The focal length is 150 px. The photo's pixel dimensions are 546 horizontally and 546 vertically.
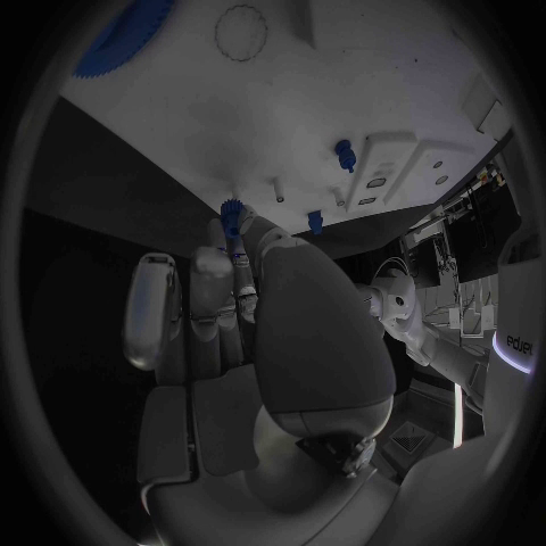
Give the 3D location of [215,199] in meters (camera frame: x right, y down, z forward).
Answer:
(-0.055, -0.060, 0.144)

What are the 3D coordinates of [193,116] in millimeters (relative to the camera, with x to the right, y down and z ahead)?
(-44, -73, 65)

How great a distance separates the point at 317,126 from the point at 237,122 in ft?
0.18

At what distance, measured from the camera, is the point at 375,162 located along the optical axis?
108 millimetres

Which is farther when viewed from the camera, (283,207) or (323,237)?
(323,237)

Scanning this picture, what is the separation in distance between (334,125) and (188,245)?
0.24 m

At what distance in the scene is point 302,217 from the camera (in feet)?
0.72

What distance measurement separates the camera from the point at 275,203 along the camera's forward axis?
0.17 metres

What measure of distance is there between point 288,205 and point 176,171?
0.424ft

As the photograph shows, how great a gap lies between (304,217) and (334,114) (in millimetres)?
147

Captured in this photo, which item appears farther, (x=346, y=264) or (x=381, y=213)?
(x=346, y=264)

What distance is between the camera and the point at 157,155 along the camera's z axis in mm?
79

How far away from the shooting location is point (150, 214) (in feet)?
0.45

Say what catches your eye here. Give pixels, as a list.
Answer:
- blue gear (120, 40)

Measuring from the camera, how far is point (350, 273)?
126.2 centimetres

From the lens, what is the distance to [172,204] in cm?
13.4

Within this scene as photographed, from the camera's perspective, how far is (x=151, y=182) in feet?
0.33

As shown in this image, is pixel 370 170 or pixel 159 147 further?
pixel 370 170
